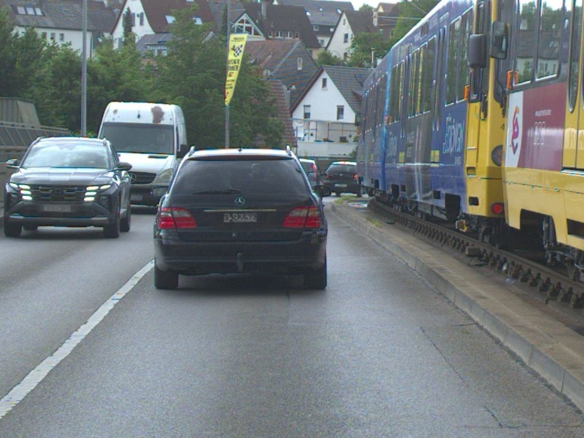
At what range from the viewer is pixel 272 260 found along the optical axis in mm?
19897

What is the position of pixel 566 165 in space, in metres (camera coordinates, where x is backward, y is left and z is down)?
(-16.88, -2.26, -0.43)

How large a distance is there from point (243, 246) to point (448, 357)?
5104 mm

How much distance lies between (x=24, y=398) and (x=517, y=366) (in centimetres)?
380

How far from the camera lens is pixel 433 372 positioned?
14212 mm

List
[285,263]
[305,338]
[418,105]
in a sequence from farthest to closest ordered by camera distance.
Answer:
[418,105] → [285,263] → [305,338]

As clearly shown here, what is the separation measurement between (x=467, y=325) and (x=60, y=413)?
6.51 meters

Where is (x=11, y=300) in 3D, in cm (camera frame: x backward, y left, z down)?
(-2015, 274, 79)

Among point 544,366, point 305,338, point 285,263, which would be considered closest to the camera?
point 544,366

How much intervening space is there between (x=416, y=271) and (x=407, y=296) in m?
4.17

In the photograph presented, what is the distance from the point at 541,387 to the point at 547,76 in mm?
6148

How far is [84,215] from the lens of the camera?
3355 centimetres

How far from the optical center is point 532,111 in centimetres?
1960

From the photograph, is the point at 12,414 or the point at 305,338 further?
the point at 305,338

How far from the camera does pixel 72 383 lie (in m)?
13.2

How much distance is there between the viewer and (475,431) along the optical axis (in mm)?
11312

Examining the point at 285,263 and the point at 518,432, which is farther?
the point at 285,263

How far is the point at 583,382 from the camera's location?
12.2 m

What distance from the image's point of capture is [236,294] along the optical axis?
69.9ft

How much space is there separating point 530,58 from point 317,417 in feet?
29.9

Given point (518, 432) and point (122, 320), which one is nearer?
point (518, 432)

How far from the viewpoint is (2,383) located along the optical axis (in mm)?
13331

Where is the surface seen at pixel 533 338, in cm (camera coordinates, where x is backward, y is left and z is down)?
(-1482, -174, 85)
